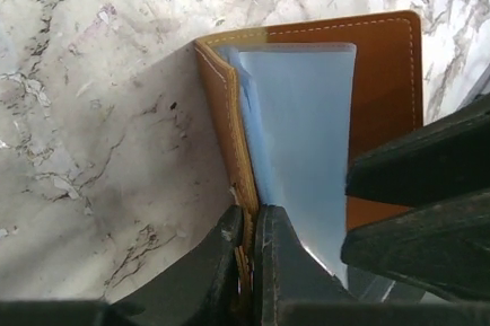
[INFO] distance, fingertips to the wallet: 8 cm.
